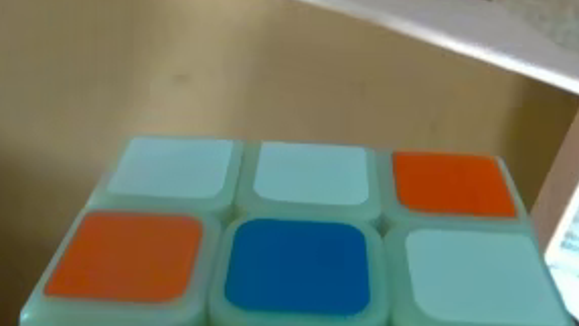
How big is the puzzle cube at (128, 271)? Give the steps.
True span ≈ 1.8 cm
Edge pixels: (49, 265), (208, 277)
Apparent span = sqrt((208 - 49)^2 + (277 - 265)^2) = 159 px
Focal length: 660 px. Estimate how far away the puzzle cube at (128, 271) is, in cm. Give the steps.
Distance = focal length * true span / apparent span = 660 * 1.8 / 159 = 7.5 cm
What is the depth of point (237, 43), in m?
0.225
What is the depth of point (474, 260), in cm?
7.5
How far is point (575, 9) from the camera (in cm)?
21.5
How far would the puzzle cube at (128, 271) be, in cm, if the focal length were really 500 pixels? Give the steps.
Distance = focal length * true span / apparent span = 500 * 1.8 / 159 = 5.7 cm
